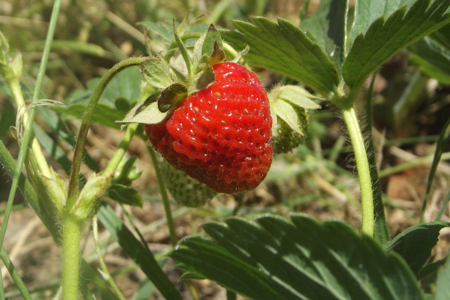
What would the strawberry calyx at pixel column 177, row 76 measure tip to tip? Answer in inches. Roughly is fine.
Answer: 1 inch
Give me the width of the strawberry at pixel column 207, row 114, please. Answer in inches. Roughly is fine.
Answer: 1 inch
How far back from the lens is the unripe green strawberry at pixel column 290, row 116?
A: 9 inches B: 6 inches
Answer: B
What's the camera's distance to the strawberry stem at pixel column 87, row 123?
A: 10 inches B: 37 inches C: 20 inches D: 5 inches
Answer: D
